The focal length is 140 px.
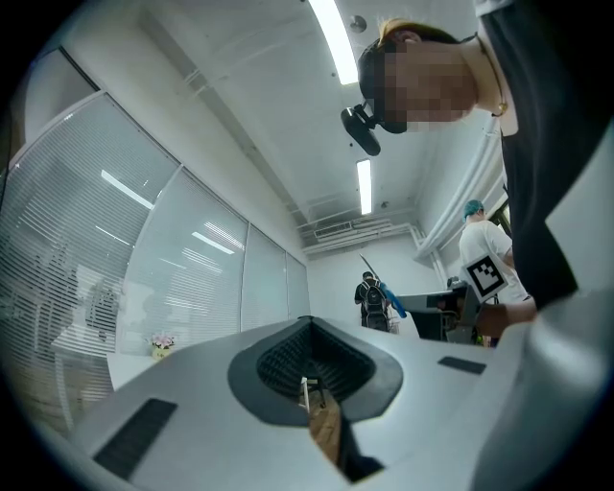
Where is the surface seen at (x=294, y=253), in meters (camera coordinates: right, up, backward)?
(-0.307, -0.141, -3.236)

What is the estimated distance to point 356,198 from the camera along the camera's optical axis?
318.4cm

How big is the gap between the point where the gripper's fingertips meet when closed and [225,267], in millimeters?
1573

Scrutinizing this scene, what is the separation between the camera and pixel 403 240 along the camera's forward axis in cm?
342.9

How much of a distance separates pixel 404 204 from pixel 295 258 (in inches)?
121.08

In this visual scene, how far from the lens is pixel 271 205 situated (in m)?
2.737

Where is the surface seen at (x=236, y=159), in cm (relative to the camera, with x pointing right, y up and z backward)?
(-109.3, 135.2, -189.7)

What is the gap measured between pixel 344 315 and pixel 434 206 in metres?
3.080

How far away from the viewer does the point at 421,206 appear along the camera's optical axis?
2.844 meters

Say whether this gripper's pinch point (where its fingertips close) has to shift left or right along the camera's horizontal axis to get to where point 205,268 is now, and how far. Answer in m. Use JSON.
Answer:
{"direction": "left", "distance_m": 0.952}

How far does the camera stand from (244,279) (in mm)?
1615

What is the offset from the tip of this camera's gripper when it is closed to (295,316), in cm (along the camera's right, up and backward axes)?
(-22.9, -126.0, -246.1)

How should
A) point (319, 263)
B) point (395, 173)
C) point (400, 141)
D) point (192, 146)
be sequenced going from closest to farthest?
point (192, 146) → point (400, 141) → point (395, 173) → point (319, 263)

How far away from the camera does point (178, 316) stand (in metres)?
0.818

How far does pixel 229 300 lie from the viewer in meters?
1.339

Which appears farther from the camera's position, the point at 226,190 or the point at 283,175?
the point at 283,175

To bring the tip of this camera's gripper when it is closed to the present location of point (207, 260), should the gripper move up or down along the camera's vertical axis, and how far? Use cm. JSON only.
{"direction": "down", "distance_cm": 7.0}

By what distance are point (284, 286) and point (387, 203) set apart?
8.531 ft

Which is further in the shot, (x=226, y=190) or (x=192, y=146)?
(x=226, y=190)

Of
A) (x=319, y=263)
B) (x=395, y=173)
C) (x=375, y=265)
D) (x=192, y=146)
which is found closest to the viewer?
(x=192, y=146)

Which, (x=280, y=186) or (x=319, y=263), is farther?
(x=319, y=263)

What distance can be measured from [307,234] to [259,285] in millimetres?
2420

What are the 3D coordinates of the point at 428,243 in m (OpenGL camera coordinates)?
(2.370, 0.085, -2.369)

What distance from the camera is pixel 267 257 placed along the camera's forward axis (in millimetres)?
2202

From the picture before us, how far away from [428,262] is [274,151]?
13.455ft

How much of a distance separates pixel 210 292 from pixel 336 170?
106.71 inches

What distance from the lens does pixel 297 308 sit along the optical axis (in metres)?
2.758
